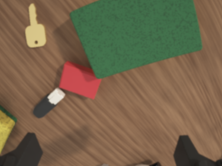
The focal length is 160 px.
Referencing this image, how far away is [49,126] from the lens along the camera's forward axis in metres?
0.198

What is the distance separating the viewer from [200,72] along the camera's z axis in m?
0.153

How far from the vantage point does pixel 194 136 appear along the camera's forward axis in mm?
190

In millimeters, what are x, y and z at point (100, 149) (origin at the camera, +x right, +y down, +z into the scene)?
(-15, 90, 210)

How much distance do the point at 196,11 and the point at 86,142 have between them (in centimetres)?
20.0

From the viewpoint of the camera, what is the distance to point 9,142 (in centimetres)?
22.1

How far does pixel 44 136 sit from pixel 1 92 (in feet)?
0.277

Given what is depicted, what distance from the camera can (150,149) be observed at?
8.04 inches

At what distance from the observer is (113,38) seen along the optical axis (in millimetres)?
121

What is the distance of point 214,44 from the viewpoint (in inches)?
5.44

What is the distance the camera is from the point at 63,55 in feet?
0.512

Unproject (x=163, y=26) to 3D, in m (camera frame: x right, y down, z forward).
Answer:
(0.038, -0.043, 0.114)
